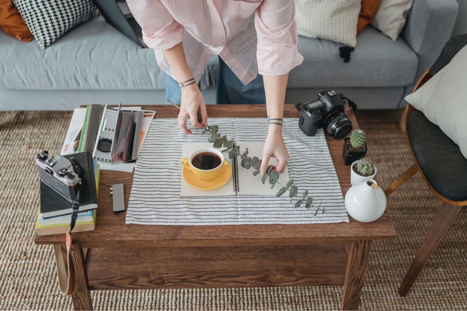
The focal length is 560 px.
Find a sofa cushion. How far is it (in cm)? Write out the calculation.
Pixel: (361, 66)
Edges: (292, 70), (417, 59)
Apparent size = √((417 - 292)² + (70 - 59)²) = 125 px
Real size ≈ 50.2 cm
Distance from the camera = focal length · real size / apparent size = 560 · 50.2 / 125 = 224.9 cm
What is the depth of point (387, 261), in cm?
192.2
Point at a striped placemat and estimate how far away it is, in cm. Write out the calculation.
Pixel: (232, 207)
Edges: (133, 179), (337, 179)
Apparent size = 337 - 133 = 204 px
Real size ≈ 56.0 cm
Distance from the camera = focal length · real size / apparent size = 560 · 56.0 / 204 = 153.7 cm
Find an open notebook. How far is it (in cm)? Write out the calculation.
Pixel: (238, 174)
Edges: (181, 177), (288, 176)
Apparent size = √((288 - 181)² + (177 - 176)²) = 107 px
Real size ≈ 29.3 cm
Distance from the camera = focal length · real size / apparent size = 560 · 29.3 / 107 = 153.3 cm
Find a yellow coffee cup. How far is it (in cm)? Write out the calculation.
Pixel: (204, 172)
Edges: (180, 162), (228, 164)
Apparent size = √((228 - 180)² + (164 - 162)²) = 48 px
Real size ≈ 13.1 cm
Distance from the camera = focal length · real size / apparent size = 560 · 13.1 / 48 = 152.8 cm
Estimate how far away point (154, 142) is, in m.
1.654
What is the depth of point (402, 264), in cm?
191.5
